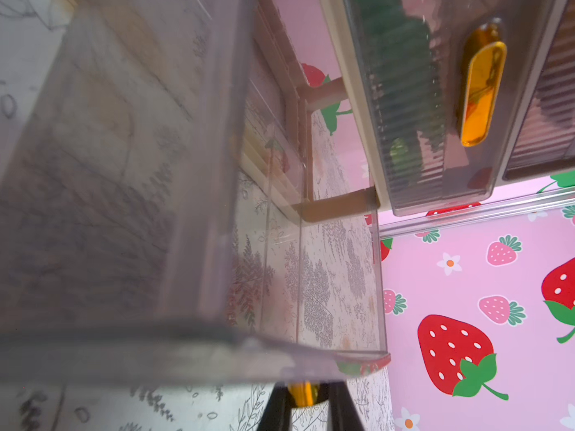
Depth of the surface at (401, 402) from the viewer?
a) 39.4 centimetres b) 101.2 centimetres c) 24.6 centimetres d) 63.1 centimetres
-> d) 63.1 centimetres
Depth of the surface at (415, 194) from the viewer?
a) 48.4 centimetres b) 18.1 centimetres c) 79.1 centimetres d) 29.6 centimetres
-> b) 18.1 centimetres
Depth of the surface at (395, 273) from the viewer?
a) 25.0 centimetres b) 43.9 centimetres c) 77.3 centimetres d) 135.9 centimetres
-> c) 77.3 centimetres
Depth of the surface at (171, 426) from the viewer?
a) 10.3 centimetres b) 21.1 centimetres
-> a) 10.3 centimetres
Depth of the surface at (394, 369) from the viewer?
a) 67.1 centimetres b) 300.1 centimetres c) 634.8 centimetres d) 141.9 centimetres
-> a) 67.1 centimetres
